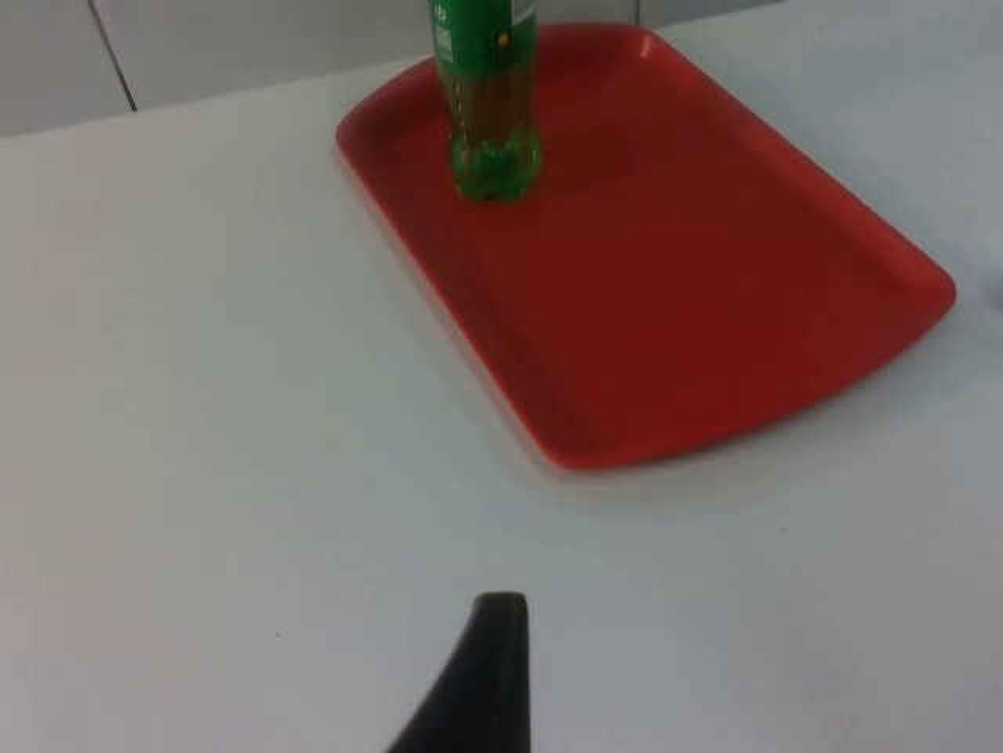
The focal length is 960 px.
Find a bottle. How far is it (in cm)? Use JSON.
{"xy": [481, 38], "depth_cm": 53.0}
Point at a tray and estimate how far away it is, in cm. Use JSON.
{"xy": [684, 286], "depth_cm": 56.9}
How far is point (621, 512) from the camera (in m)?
0.472
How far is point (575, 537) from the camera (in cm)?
46.4
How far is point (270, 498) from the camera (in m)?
0.488
